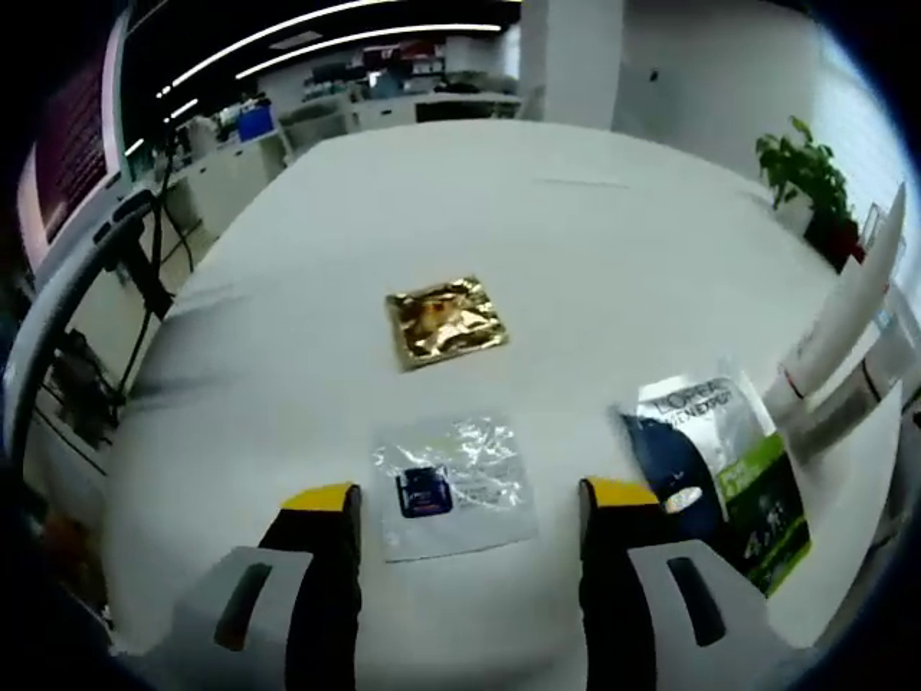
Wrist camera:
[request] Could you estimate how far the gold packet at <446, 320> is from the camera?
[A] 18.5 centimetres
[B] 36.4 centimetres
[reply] [A]
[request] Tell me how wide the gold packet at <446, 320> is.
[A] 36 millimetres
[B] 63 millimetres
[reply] [B]
